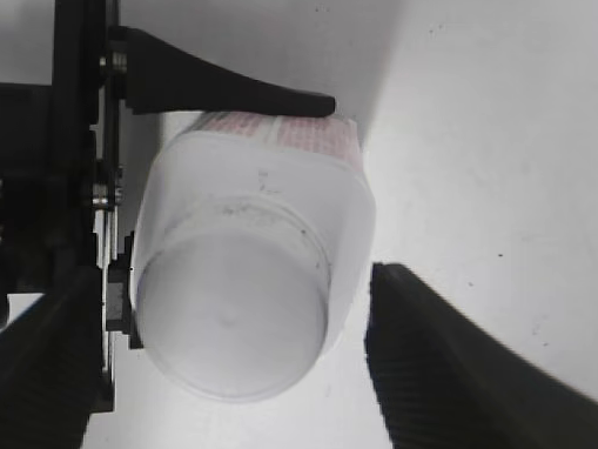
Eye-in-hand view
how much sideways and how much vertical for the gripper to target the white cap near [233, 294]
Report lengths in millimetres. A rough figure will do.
1 mm left; 7 mm up.
